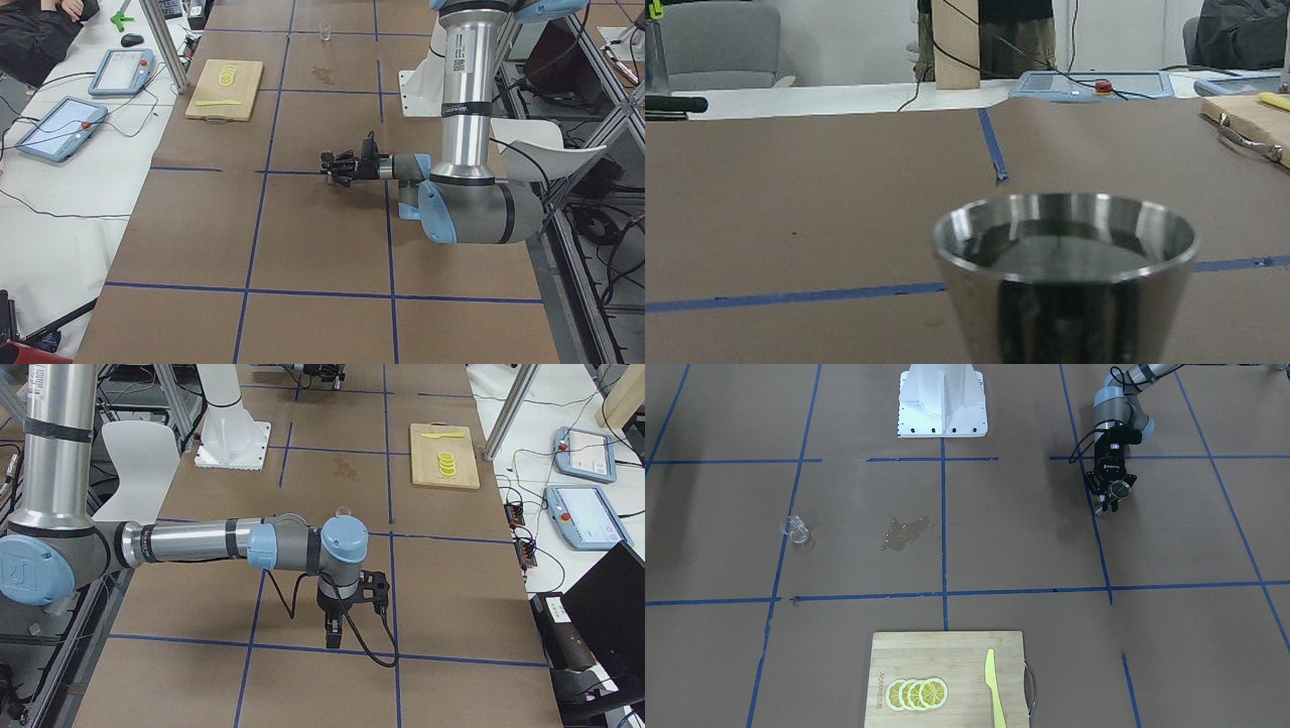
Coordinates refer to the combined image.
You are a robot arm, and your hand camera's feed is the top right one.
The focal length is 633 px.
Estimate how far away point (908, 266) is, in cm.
36.6
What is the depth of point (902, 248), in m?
0.388
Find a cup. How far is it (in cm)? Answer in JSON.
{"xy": [1063, 311], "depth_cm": 16.9}
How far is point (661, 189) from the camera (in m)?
0.494
